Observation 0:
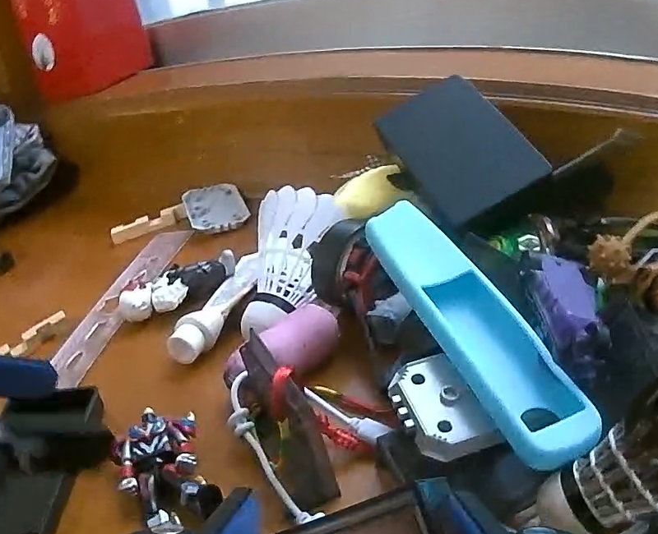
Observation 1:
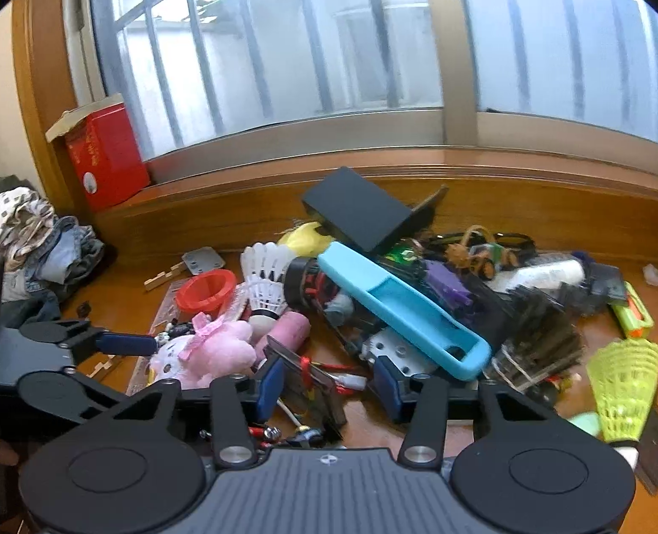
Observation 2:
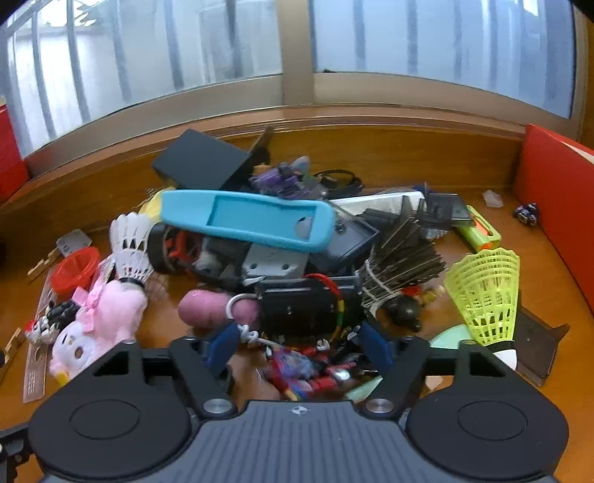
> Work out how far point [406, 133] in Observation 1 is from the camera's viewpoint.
Approximately 0.405 m
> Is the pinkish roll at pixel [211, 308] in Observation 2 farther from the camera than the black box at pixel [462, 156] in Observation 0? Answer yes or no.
No
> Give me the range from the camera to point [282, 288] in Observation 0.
Approximately 0.315 m
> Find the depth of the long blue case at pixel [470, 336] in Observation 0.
Approximately 0.231 m
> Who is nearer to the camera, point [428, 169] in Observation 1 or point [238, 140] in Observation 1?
Point [428, 169] in Observation 1
